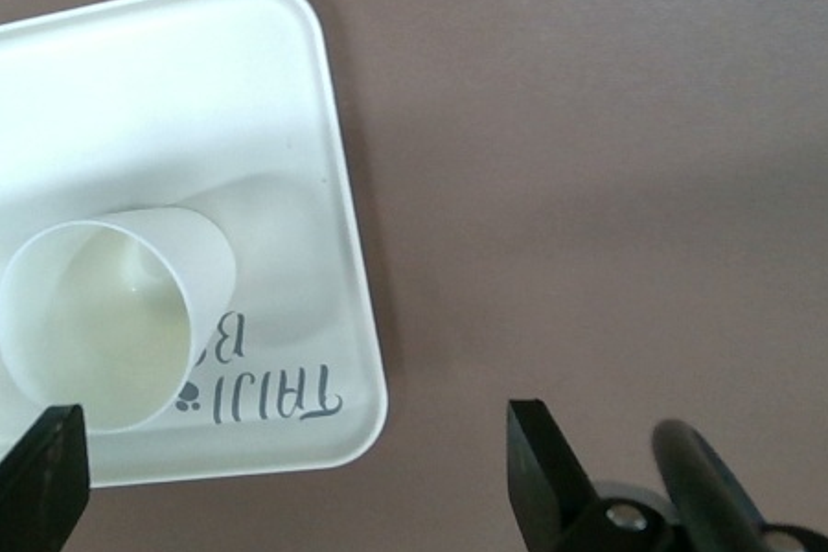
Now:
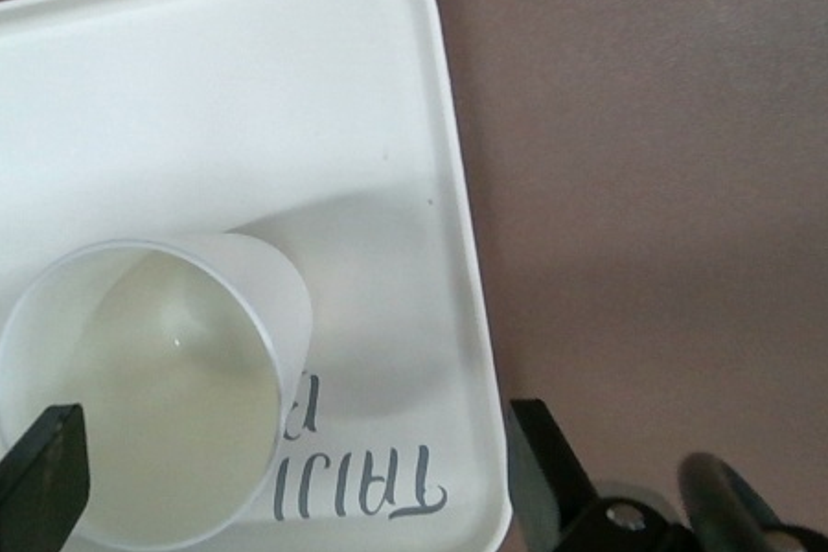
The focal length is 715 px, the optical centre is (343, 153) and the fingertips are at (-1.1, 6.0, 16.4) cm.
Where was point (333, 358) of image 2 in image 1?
[253, 300]
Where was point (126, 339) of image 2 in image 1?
[93, 288]
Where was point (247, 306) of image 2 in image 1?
[173, 272]
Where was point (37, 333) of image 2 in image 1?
[24, 286]
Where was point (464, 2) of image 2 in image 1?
[346, 25]
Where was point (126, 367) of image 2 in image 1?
[93, 309]
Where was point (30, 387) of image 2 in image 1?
[21, 329]
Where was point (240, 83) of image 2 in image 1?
[174, 91]
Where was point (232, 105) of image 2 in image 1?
[169, 108]
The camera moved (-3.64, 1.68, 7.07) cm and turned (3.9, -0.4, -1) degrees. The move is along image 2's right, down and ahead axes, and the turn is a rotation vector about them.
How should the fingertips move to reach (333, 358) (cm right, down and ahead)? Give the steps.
In image 1: (253, 300)
Lens distortion: small
With the camera's turn undone = (253, 300) rotated by (-3.9, 0.4, 1) degrees = (254, 350)
Disparity in x = 254 - 333 = -79 px
Pixels from centre = 254 - 343 = -89 px
Depth = (focal length × move right - pixels from centre × move ahead) / disparity = (715 × (-3.64) - (-89) × 7.07) / (-79) = (-2602.6 - (-629.23)) / (-79) = -1973.37 / (-79) = 25.0 cm
Right of the camera = (x - centre x) × depth / focal length = (333 - 343) × 25.0 / 715 = -0.3 cm
Down from the camera = (y - centre y) × depth / focal length = (358 - 153) × 25.0 / 715 = 7.2 cm
Offset = (right, down, depth) - fingertips = (-0.3, 7.2, 25.0) - (-1.1, 6.0, 16.4) = (0.8, 1.2, 8.6) cm
Would the fingertips close on that exact spot? no
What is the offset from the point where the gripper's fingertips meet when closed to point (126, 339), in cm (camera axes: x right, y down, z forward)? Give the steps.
In image 1: (93, 288)
Lens distortion: small
With the camera's turn undone = (93, 288) rotated by (-3.9, 0.4, 1) degrees = (92, 334)
Disparity in x = 92 - 126 = -34 px
Pixels from centre = 92 - 343 = -251 px
Depth = (focal length × move right - pixels from centre × move ahead) / disparity = (715 × (-3.64) - (-251) × 7.07) / (-34) = (-2602.6 - (-1774.57)) / (-34) = -828.03 / (-34) = 24.4 cm
Right of the camera = (x - centre x) × depth / focal length = (126 - 343) × 24.4 / 715 = -7.4 cm
Down from the camera = (y - centre y) × depth / focal length = (339 - 153) × 24.4 / 715 = 6.3 cm
Offset = (right, down, depth) - fingertips = (-7.4, 6.3, 24.4) - (-1.1, 6.0, 16.4) = (-6.3, 0.3, 8.0) cm
Would the fingertips close on that exact spot? no
